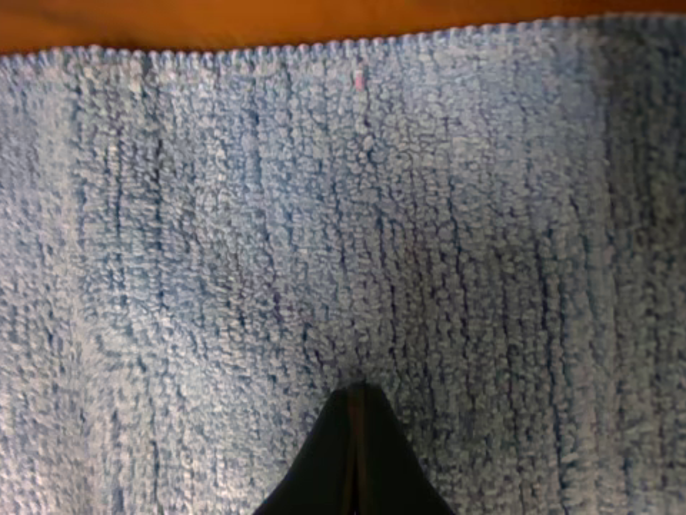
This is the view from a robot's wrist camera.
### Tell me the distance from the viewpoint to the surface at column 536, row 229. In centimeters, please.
9

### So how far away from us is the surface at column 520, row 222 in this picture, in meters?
0.09

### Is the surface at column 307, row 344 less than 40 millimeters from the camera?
no

